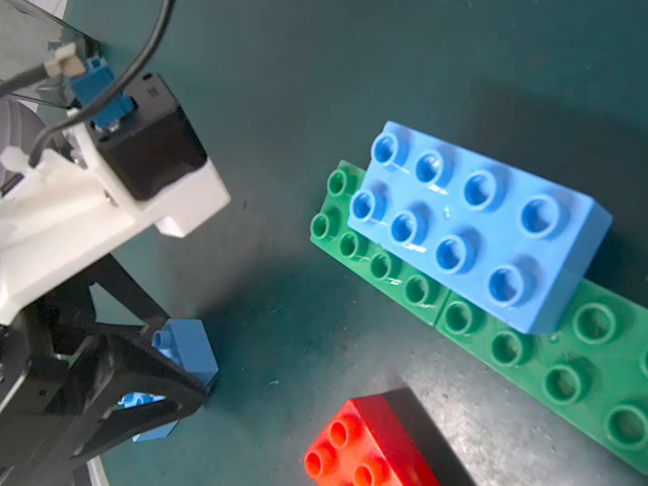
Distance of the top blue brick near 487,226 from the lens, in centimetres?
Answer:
Estimated at 11.8 cm.
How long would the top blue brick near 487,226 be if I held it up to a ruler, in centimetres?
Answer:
It's 6.5 cm long.
